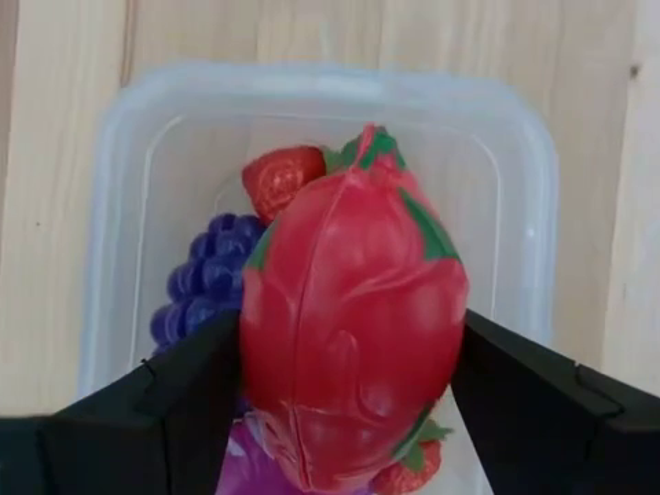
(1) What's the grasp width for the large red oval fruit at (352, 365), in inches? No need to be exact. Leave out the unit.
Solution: 2
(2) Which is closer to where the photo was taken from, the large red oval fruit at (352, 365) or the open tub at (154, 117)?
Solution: large red oval fruit
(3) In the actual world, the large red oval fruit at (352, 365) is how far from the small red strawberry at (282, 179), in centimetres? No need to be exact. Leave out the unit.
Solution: 7
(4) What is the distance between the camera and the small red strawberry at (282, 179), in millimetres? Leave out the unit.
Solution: 135
